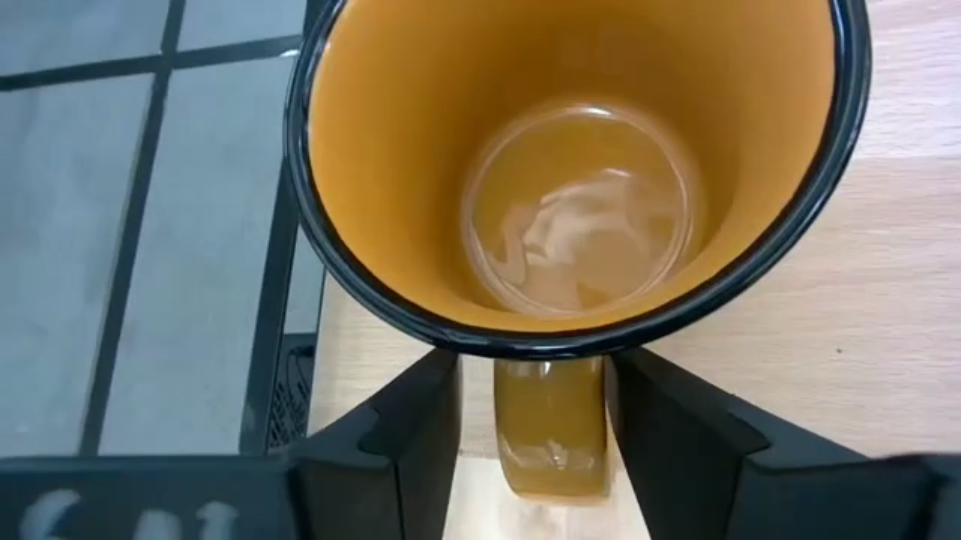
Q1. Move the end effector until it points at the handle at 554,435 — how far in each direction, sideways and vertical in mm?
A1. Right by 5 millimeters, down by 13 millimeters

